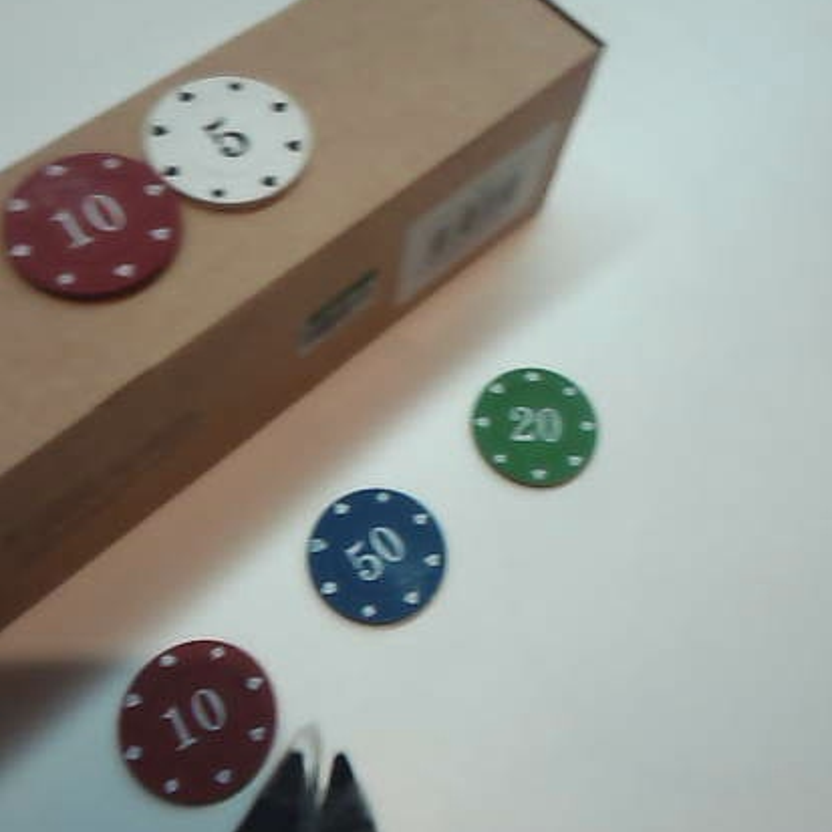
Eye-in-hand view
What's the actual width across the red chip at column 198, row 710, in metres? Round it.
Approximately 0.04 m.
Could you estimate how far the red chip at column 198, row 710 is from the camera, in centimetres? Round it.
The red chip at column 198, row 710 sits about 23 cm away.
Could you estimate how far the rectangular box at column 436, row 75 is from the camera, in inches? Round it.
I'd estimate 9 in.
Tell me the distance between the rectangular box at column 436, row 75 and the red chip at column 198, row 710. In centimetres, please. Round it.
About 17 cm apart.
